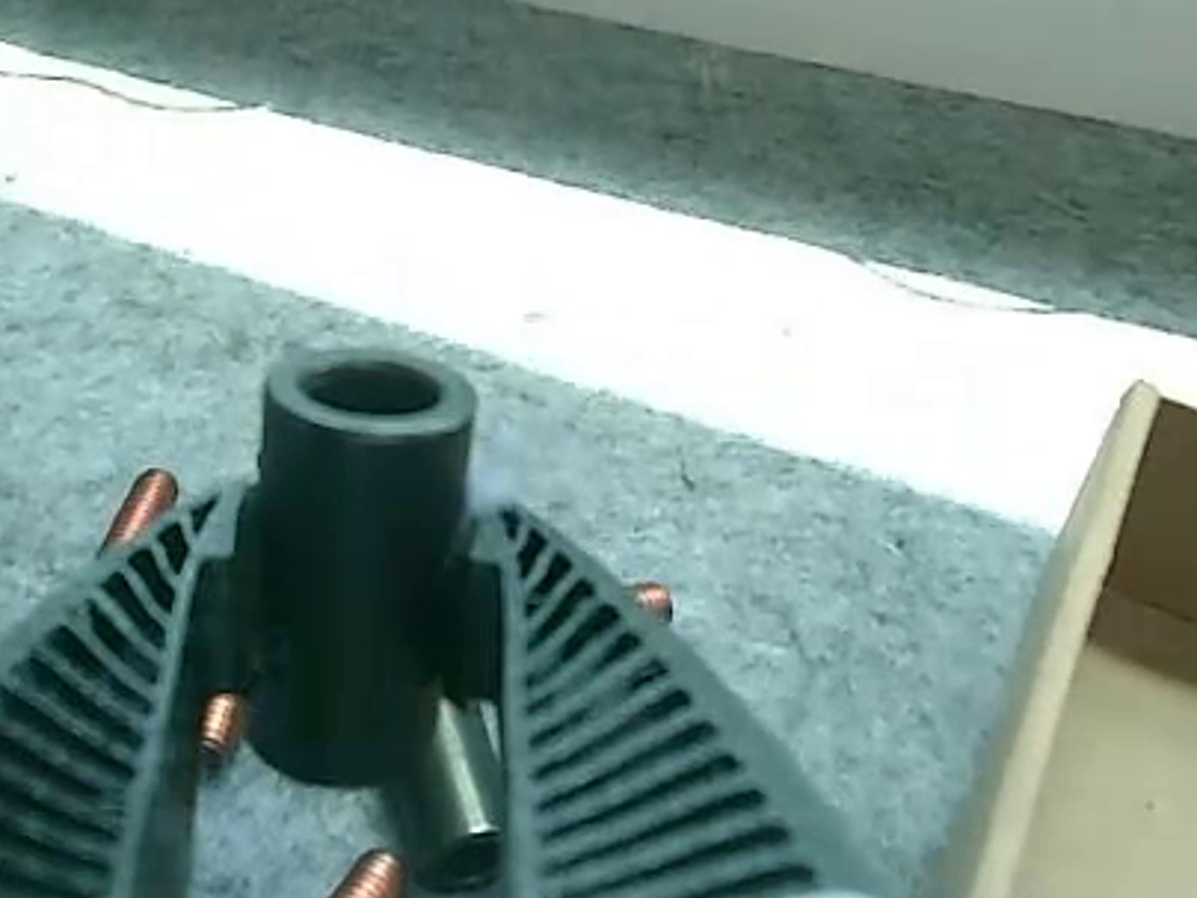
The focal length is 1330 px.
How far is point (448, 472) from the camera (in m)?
0.119
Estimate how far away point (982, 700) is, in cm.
25.3
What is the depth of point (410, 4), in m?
0.493
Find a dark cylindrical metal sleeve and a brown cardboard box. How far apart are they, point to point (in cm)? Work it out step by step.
Dark cylindrical metal sleeve: pixel (357, 502), depth ~ 11.6 cm
Brown cardboard box: pixel (1145, 831), depth ~ 23.0 cm
Gap in the image plane ~ 15.1 cm
Depth gap = 23.0 - 11.6 = 11.4 cm
Straight-line distance = sqrt(gap in the image plane**2 + depth gap**2) = sqrt(15.1**2 + 11.4**2) = 18.9 cm
